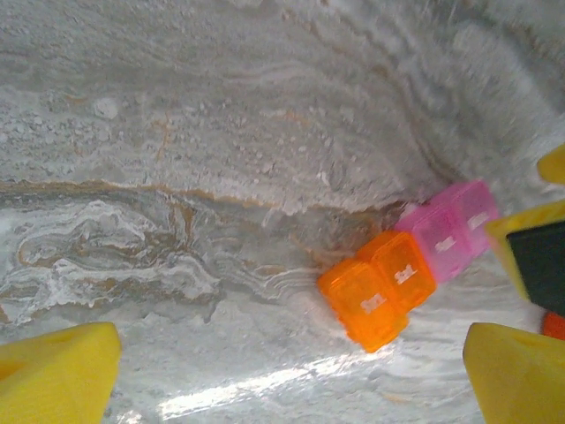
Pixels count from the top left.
how wide the orange cube at <362, 299> is?
A) 0.8 cm B) 3.2 cm C) 1.6 cm D) 6.8 cm
Answer: B
how long is the orange cube at <362, 299> actually, not in the image
A) 3.3 cm B) 4.8 cm
Answer: B
Find the distance between the orange cube at <362, 299> and the camera.
A) 17.8 cm B) 11.1 cm
Answer: A
